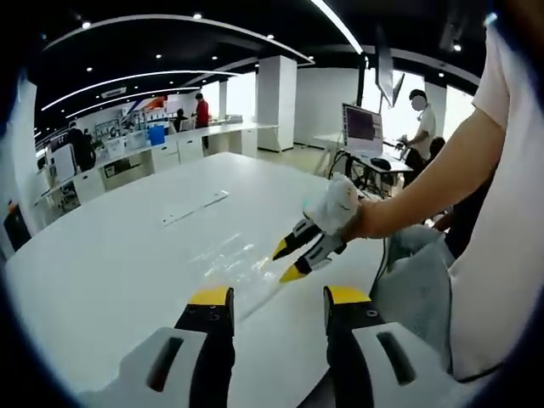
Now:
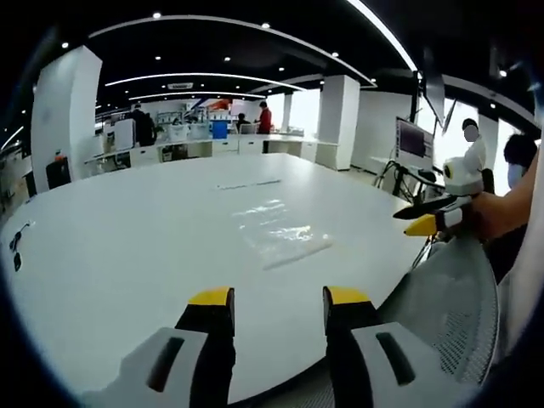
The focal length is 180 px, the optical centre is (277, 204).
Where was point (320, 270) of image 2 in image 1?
[291, 305]
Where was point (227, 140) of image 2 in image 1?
[165, 144]
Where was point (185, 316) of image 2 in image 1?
on the gripper
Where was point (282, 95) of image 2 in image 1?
[217, 83]
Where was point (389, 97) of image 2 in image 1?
[328, 72]
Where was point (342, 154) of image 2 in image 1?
[284, 135]
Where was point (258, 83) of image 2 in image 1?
[192, 75]
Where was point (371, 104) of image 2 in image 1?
[309, 80]
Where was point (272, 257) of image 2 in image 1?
[243, 304]
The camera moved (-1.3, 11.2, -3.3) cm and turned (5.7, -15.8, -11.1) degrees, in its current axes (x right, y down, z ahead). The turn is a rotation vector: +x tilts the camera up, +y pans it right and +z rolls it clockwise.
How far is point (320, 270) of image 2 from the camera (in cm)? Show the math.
Same point in image 1: (291, 305)
Lens distortion: too large to triangulate
Depth by eye ≈ 30.2 cm
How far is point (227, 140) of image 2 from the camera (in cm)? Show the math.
Same point in image 1: (165, 144)
Lens distortion: too large to triangulate
Depth by eye ≈ 246.5 cm
